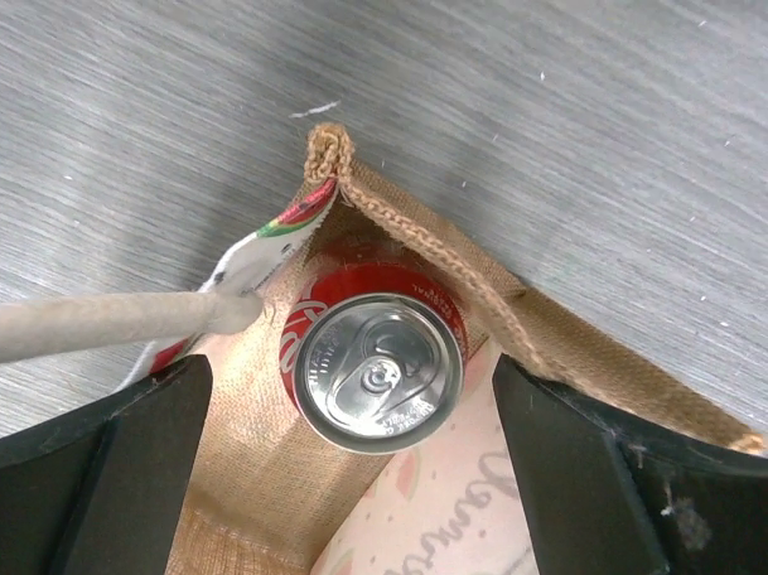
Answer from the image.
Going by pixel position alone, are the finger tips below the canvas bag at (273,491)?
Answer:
no
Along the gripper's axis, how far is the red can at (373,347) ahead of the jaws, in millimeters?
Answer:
roughly 12 mm
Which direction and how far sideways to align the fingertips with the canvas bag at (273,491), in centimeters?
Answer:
left: 4.8 cm
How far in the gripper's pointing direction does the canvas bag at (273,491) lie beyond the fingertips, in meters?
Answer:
roughly 0.022 m
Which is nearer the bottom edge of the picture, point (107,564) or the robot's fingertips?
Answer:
point (107,564)
